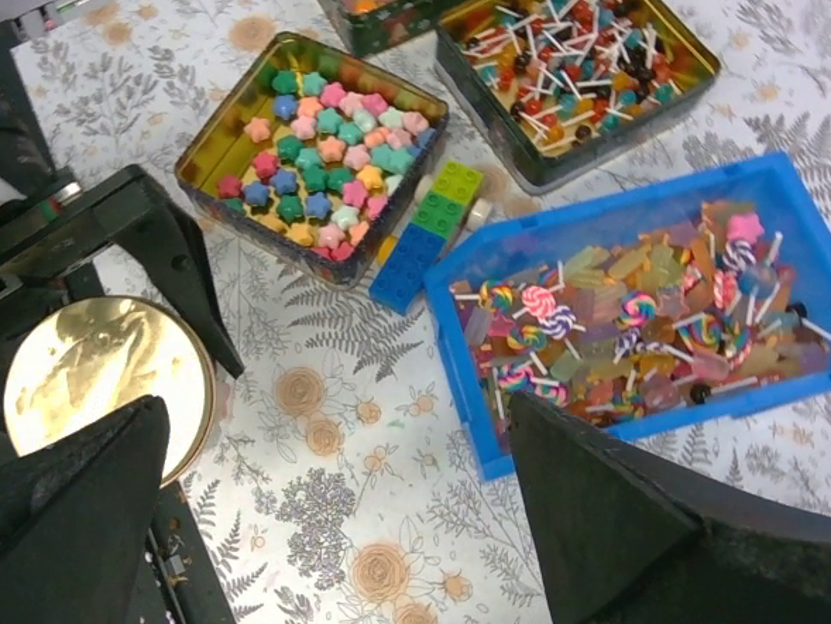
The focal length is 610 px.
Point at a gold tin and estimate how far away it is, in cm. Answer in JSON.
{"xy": [112, 352], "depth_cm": 24.6}
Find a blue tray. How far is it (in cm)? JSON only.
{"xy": [511, 246], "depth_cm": 40.4}
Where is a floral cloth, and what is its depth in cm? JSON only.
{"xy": [373, 549], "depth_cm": 44.4}
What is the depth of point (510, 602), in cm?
42.5
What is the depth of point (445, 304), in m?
0.437
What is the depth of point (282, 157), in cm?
54.0
